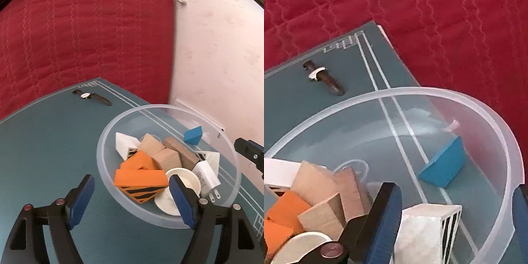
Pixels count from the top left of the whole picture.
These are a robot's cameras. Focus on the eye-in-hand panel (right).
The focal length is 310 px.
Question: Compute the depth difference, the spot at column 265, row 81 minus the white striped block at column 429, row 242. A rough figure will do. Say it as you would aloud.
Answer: Forty centimetres

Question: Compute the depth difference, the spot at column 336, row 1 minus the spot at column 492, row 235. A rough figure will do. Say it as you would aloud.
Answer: Forty-five centimetres

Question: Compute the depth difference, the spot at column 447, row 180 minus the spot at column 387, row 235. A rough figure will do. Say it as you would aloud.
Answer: Twelve centimetres

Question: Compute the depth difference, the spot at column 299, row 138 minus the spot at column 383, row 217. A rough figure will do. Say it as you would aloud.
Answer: Eighteen centimetres

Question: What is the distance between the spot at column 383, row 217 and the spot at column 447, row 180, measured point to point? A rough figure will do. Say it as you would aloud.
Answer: Thirteen centimetres

